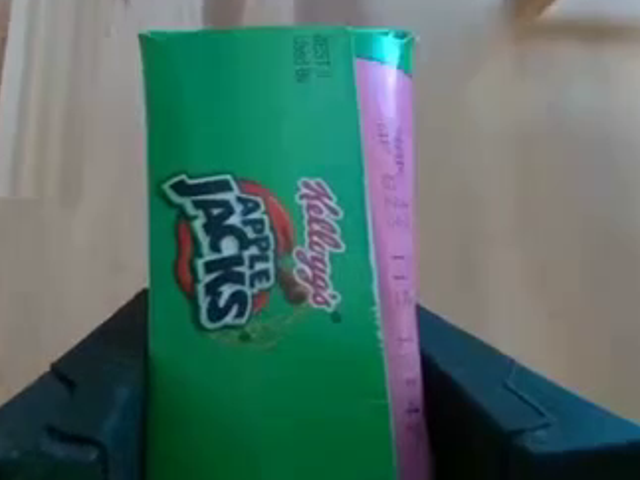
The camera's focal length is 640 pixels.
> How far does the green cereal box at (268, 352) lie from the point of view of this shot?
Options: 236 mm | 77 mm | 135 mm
77 mm
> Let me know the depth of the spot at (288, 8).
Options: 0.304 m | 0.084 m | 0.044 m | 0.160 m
0.304 m
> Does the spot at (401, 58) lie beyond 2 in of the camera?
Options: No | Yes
Yes
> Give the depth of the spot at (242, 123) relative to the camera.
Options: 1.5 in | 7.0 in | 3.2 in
3.2 in
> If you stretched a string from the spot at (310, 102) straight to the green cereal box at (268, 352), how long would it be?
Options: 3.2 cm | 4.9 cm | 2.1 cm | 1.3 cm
3.2 cm
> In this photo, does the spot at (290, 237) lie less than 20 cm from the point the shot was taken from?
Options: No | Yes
Yes
